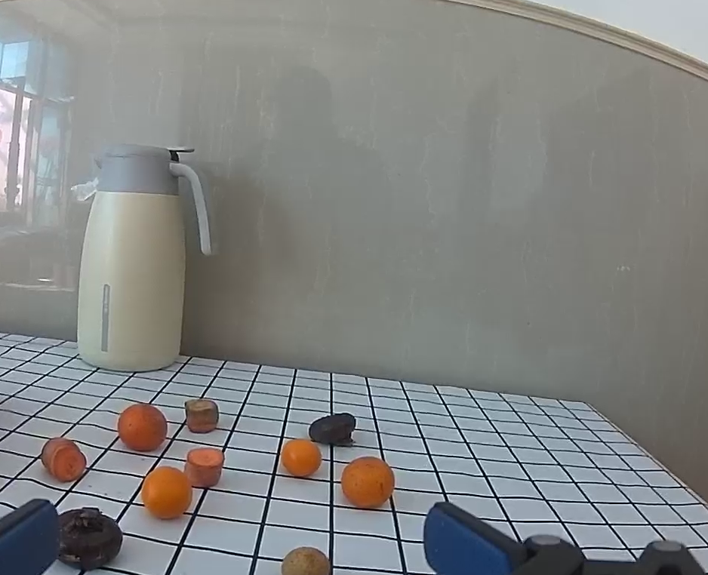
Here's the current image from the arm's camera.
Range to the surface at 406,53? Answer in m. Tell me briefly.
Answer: Close to 0.735 metres.
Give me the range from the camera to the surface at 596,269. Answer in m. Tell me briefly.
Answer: Its depth is about 0.772 metres.
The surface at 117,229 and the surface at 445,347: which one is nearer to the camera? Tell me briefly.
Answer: Looks like the surface at 117,229.
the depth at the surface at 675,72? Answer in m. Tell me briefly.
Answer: I'd estimate 0.751 metres.
